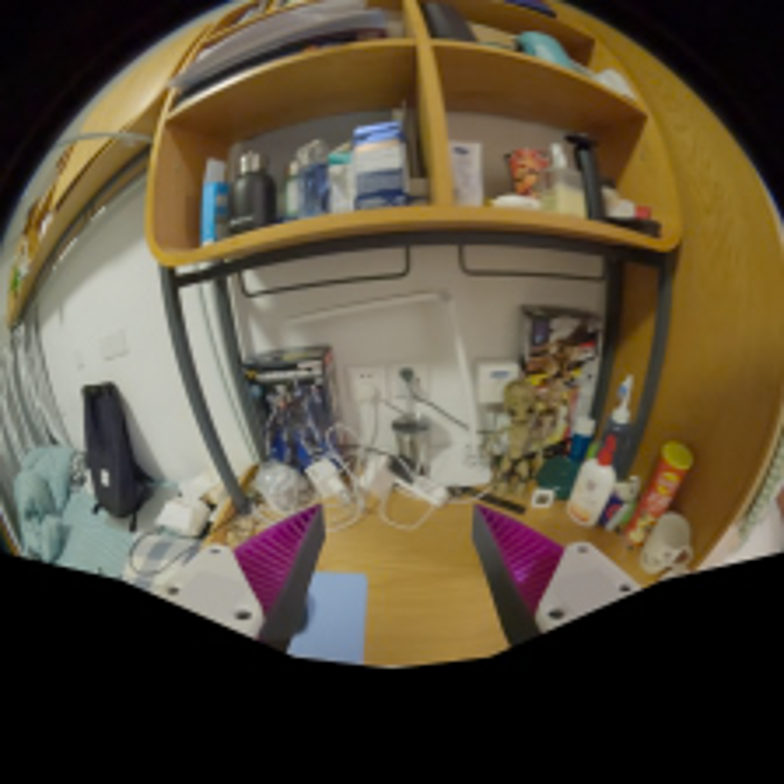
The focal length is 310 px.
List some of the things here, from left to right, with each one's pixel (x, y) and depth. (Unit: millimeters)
- black bottle: [253, 194]; 314 mm
- blue notebook: [337, 603]; 415 mm
- white power strip: [421, 488]; 619 mm
- white bottle: [593, 488]; 450 mm

